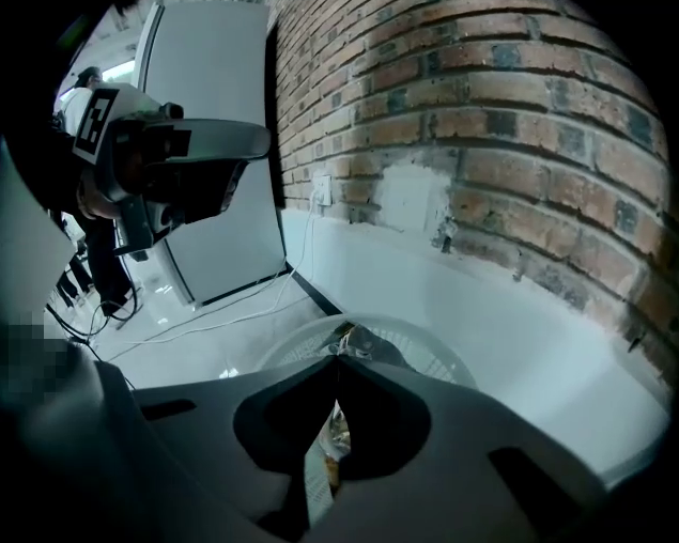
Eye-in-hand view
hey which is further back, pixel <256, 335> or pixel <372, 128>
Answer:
Pixel <256, 335>.
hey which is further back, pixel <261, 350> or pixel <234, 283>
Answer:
Pixel <234, 283>.
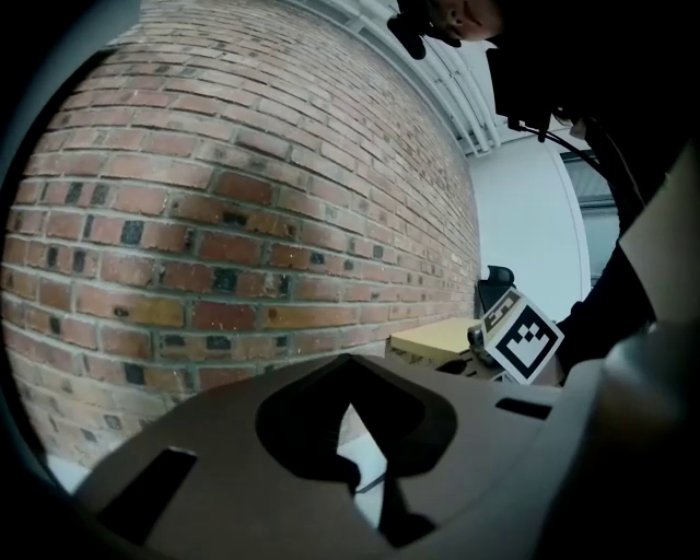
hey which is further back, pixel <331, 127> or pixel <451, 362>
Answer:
Pixel <331, 127>.
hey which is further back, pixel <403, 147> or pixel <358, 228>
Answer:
Pixel <403, 147>.
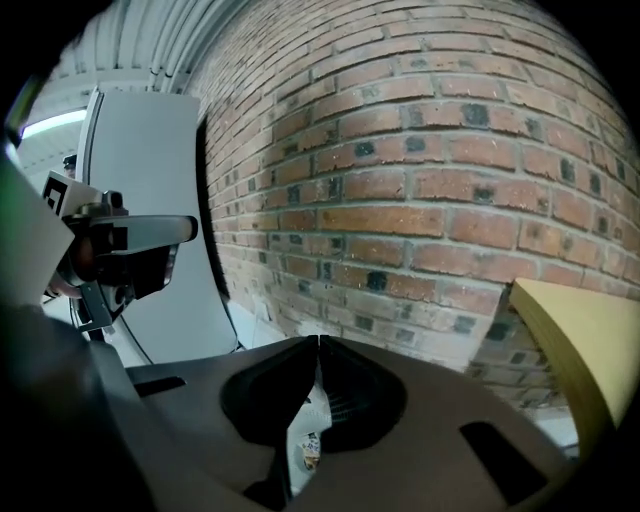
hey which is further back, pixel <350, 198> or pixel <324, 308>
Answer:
Pixel <324, 308>.
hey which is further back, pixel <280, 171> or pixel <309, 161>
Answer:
Pixel <280, 171>.
